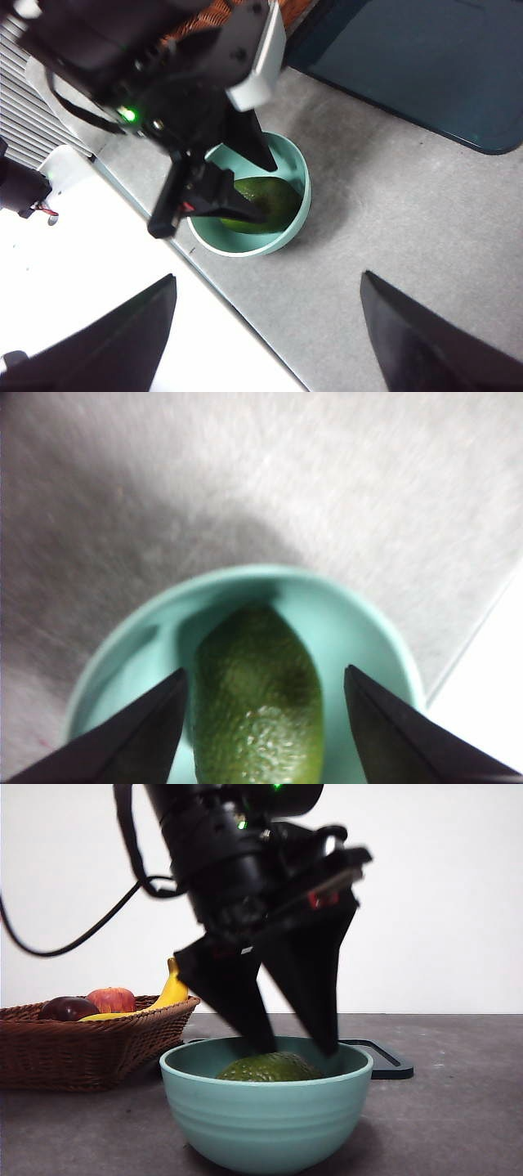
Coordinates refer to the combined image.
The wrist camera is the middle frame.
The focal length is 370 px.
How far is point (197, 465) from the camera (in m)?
0.167
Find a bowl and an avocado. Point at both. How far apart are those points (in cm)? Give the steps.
Bowl: pixel (359, 638), depth ≈ 16.5 cm
Avocado: pixel (256, 705), depth ≈ 12.0 cm
Gap in the image plane ≈ 4.7 cm
Depth gap = 16.5 - 12.0 = 4.5 cm
Straight-line distance = √(gap in the image plane² + depth gap²) = √(4.7² + 4.5²) = 6.5 cm
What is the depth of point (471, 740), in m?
0.213
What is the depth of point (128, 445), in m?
0.160
